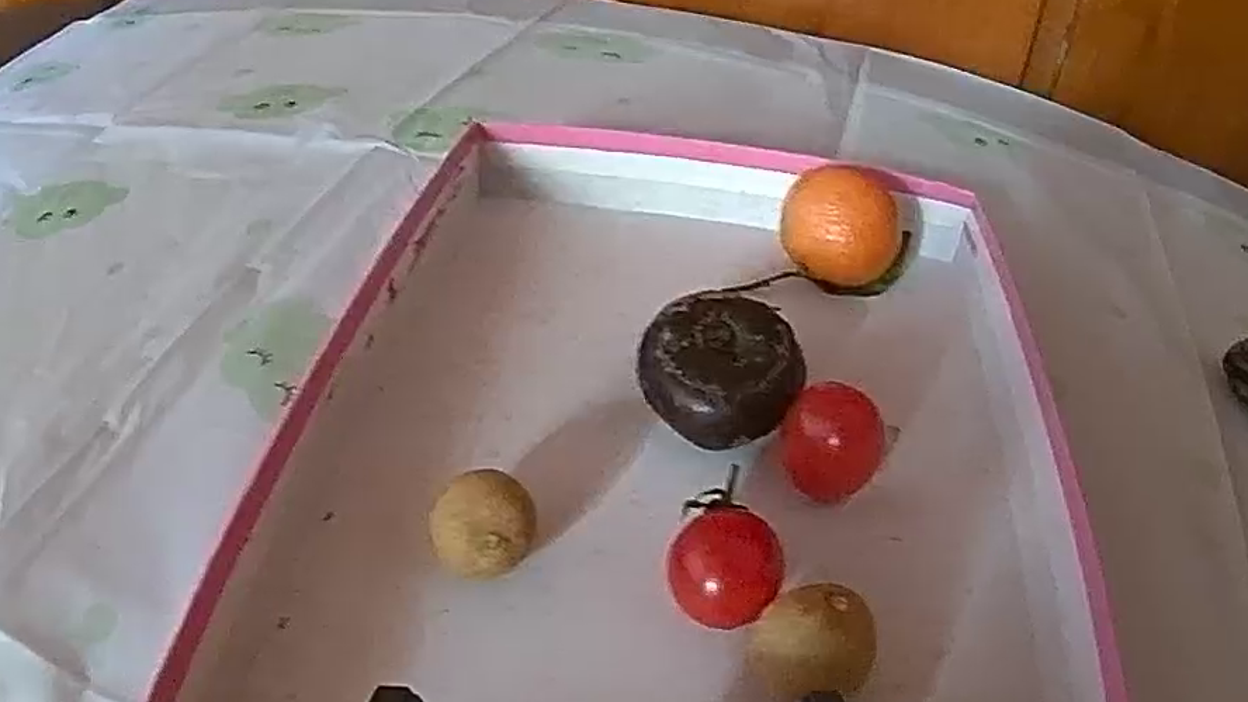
Starting a slow upward pan at the bottom of the picture, which would a viewer see before the other: the round tan fruit near (481,517) or the dark fruit near (723,365)?
=> The round tan fruit.
If pixels are streamed from the bottom row upward, does the dark fruit near (723,365) arrive before the round tan fruit near (481,517)?
=> No.
Reading the image from right to left, which do you come to first, the round tan fruit near (481,517) or the dark fruit near (723,365)?
=> The dark fruit.
